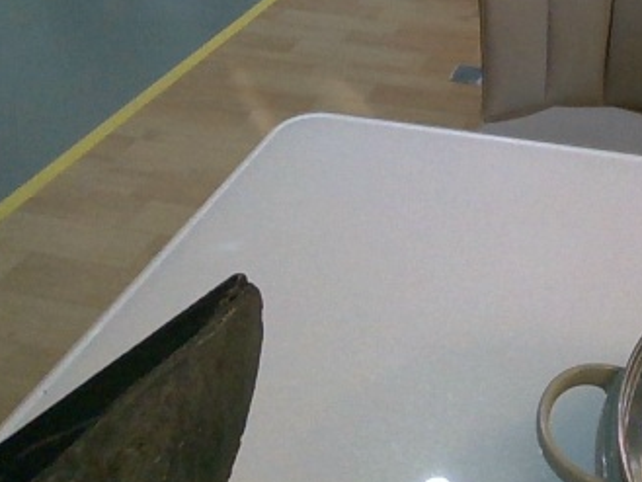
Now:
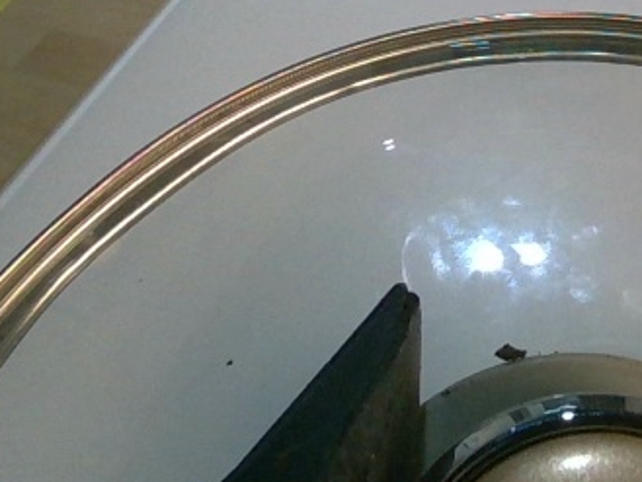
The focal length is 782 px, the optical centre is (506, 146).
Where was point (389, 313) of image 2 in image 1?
on the gripper
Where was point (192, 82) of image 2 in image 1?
[264, 216]
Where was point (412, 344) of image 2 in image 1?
on the gripper
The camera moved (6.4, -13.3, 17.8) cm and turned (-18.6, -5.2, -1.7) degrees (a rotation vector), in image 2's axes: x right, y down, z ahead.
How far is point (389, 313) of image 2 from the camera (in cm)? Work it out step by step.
Match in image 1: it moves with the camera, so can't triangulate
Estimated depth ≈ 9.0 cm
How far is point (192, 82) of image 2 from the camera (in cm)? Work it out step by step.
Match in image 1: (264, 216)
Lens distortion: small
Corrected for the turn = (264, 216) rotated by (18.6, 5.2, 1.7) degrees = (337, -47)
Parallax in x = 337 - 192 = 145 px
Pixels from centre = 337 - 506 = -169 px
Depth = (focal length × move right - pixels from centre × move ahead) / parallax = (782 × 6.4 - (-169) × 17.8) / 145 = (5004.8 - (-3008.2)) / 145 = 8013 / 145 = 55.3 cm
